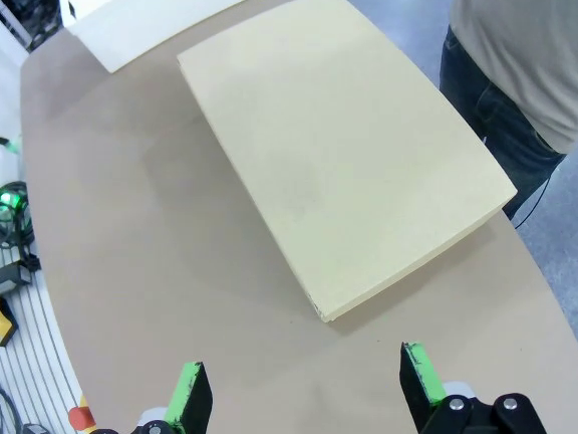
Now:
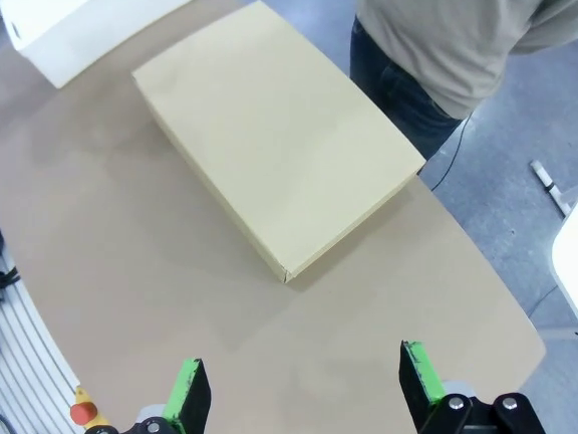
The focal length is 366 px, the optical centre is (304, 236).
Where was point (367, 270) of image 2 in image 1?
[428, 320]
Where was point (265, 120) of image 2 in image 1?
[323, 121]
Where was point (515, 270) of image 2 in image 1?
out of view
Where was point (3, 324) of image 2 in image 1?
[27, 308]
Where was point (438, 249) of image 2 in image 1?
[514, 303]
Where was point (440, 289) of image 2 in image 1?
[509, 352]
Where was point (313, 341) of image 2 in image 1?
[349, 395]
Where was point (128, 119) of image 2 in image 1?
[178, 111]
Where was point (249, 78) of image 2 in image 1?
[309, 72]
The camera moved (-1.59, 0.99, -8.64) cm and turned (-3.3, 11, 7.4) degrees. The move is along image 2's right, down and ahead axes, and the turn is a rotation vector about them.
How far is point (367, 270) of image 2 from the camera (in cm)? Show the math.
In image 1: (428, 320)
Lens distortion: too large to triangulate
Estimated depth ≈ 50.6 cm
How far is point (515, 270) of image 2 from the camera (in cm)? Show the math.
In image 1: out of view, so can't triangulate
Estimated depth ≈ 148.3 cm
